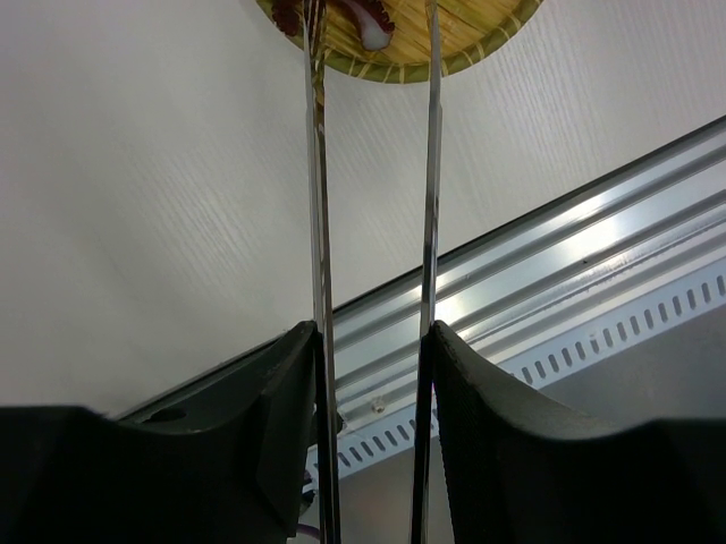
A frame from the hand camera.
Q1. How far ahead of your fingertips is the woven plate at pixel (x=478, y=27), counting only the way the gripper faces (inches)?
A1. 6.8

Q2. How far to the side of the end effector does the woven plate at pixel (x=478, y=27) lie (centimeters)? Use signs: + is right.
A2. +5.6

